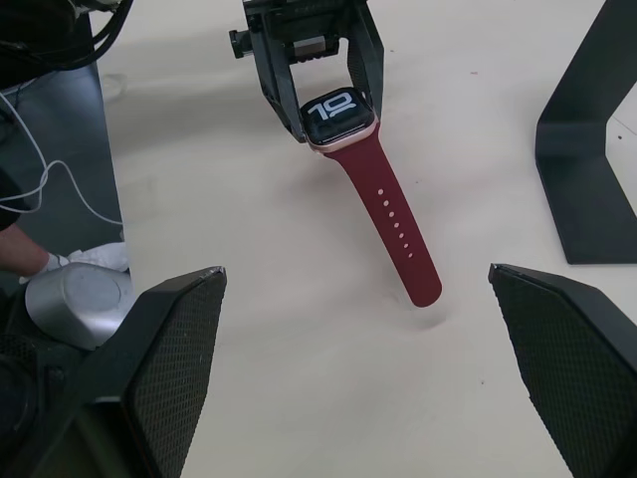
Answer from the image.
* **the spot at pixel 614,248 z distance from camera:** 0.25 metres
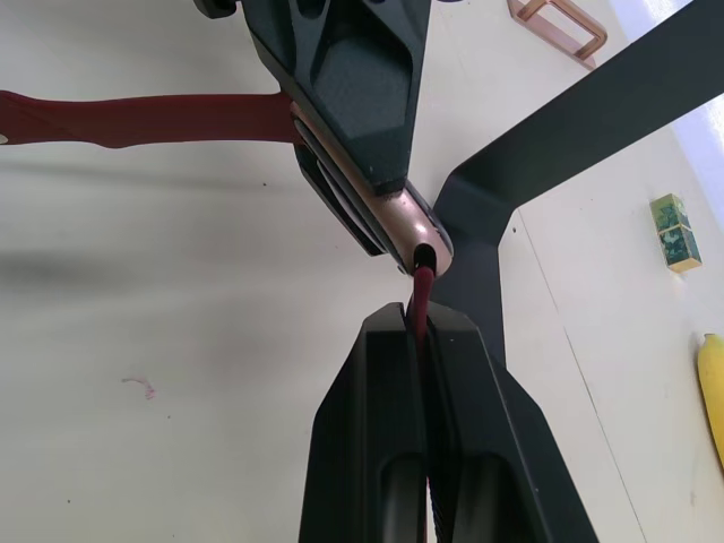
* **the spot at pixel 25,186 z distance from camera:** 0.14 metres
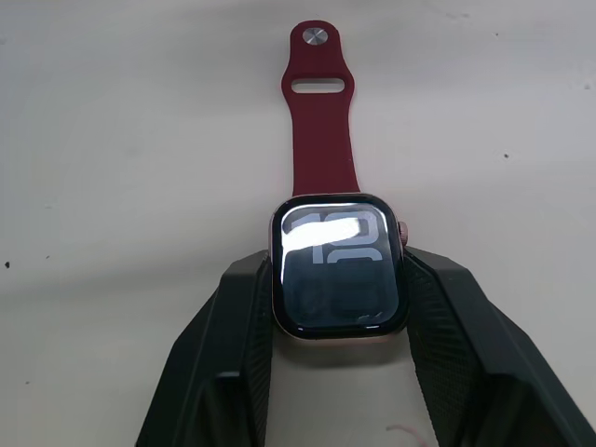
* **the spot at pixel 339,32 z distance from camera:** 0.15 metres
